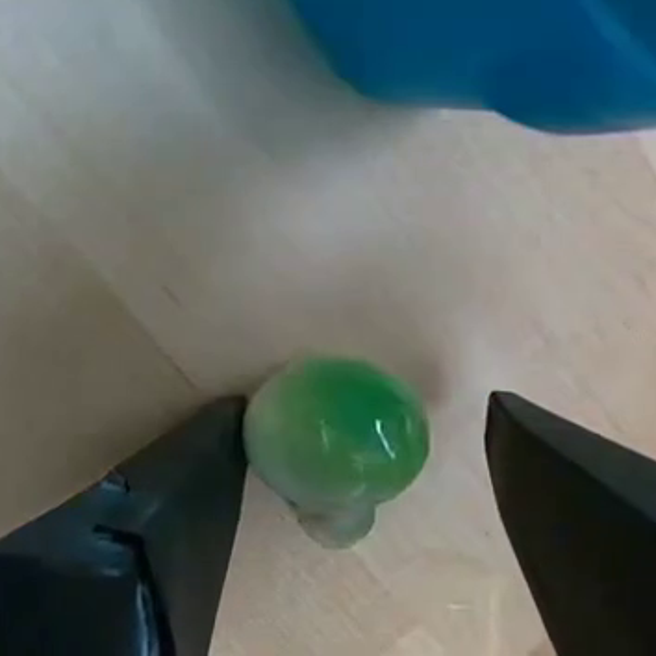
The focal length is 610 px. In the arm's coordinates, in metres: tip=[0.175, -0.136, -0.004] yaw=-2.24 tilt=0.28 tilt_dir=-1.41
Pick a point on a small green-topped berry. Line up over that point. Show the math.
Small green-topped berry: at (336, 434)
Going straight down, the gripper lands at: (363, 427)
Offset right in the picture ≈ -0.008 m
Offset up in the picture ≈ 0.004 m
Picture right, in the arm's axes = (cos(yaw), sin(yaw)) = (cos(-2.24), sin(-2.24)) = (-0.620, -0.784)
Picture up, in the arm's axes = (-sin(yaw), cos(yaw)) = (0.784, -0.620)
Move = offset right × picture right + offset up × picture up = -0.008 × (-0.620, -0.784) + 0.004 × (0.784, -0.620) = (0.008, 0.004) m
Target = tip + move = (0.175, -0.136) + (0.008, 0.004) = (0.183, -0.132) m
Length of the move = √(0.008² + 0.004²) = 0.009 m
Lined up before moving (within 0.02 m)? 0.009 < 0.02, so yes
